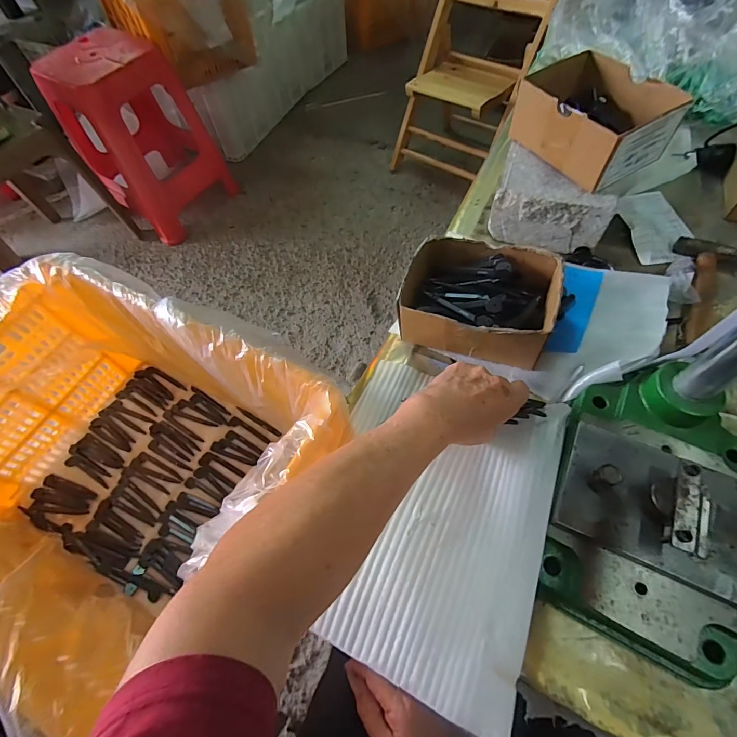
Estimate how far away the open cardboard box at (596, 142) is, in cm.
49.2
